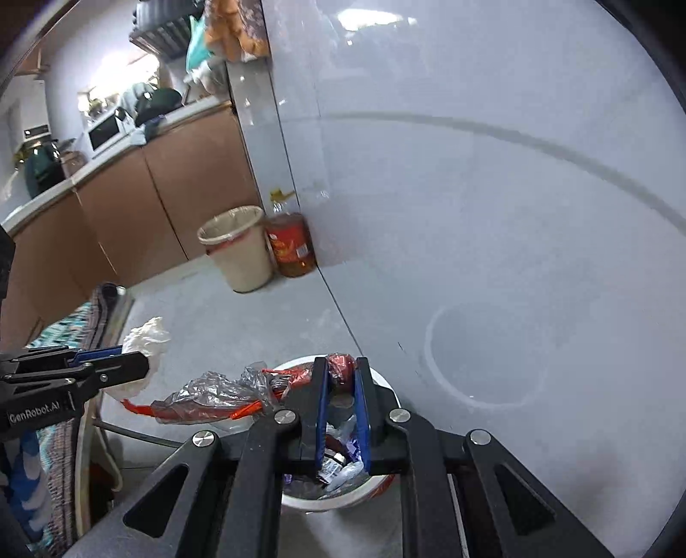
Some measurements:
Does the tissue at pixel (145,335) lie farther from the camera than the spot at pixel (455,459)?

yes

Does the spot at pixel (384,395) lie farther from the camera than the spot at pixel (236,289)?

no

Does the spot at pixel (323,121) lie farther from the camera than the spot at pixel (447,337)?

yes

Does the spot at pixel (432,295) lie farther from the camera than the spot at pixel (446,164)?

yes

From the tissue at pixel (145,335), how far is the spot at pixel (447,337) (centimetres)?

25.6 centimeters

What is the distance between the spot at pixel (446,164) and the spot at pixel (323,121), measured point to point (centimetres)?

29.3 centimeters

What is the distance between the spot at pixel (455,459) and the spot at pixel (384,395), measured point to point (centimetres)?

3.7 centimeters

